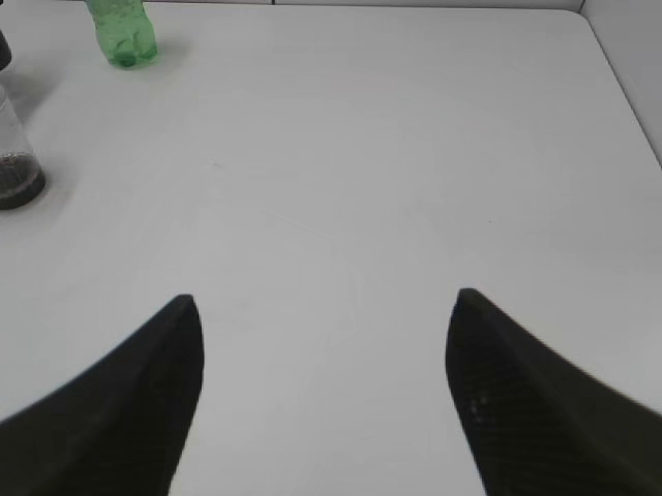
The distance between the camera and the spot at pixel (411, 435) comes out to 323 mm.
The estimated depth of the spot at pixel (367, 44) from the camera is 580 mm.
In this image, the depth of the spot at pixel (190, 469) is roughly 312 mm.
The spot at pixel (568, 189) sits 447 mm from the camera.
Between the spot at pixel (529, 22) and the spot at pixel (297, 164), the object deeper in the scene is the spot at pixel (529, 22).
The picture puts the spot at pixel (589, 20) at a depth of 610 mm.
